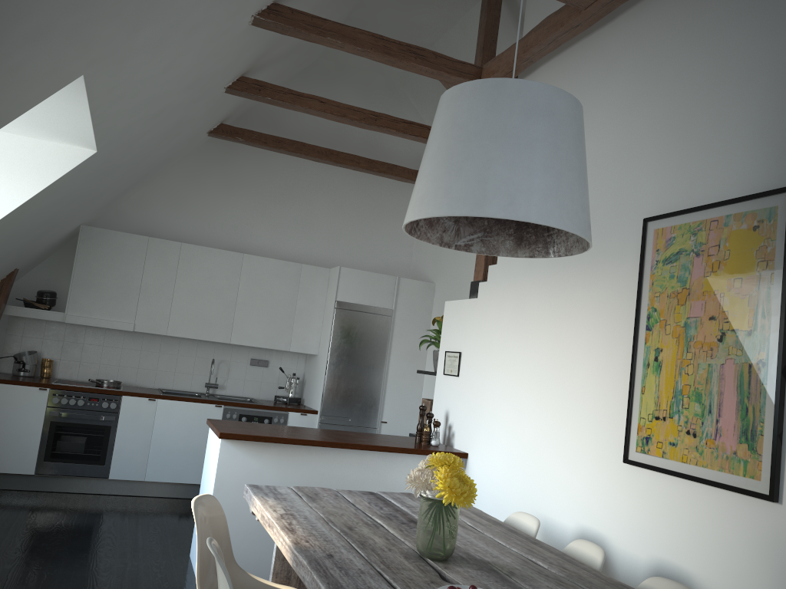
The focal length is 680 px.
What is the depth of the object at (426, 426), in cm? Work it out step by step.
Opposite edges: (423, 404), (419, 444)
Real size ≈ 29.6 cm
Apparent size = sqrt((423 - 419)^2 + (444 - 404)^2) = 40 px
Distance from the camera = focal length * real size / apparent size = 680 * 29.6 / 40 = 503.2 cm
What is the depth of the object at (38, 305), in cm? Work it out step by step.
Opposite edges: (23, 302), (51, 309)
Real size ≈ 26.9 cm
Apparent size = sqrt((51 - 23)^2 + (309 - 302)^2) = 29 px
Distance from the camera = focal length * real size / apparent size = 680 * 26.9 / 29 = 630.8 cm
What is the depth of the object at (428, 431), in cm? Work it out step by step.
Opposite edges: (429, 414), (425, 444)
Real size ≈ 21.6 cm
Apparent size = sqrt((429 - 425)^2 + (444 - 414)^2) = 30 px
Distance from the camera = focal length * real size / apparent size = 680 * 21.6 / 30 = 489.6 cm
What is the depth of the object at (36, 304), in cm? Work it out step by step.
Opposite edges: (21, 300), (50, 308)
Real size ≈ 27.9 cm
Apparent size = sqrt((50 - 21)^2 + (308 - 300)^2) = 30 px
Distance from the camera = focal length * real size / apparent size = 680 * 27.9 / 30 = 632.4 cm
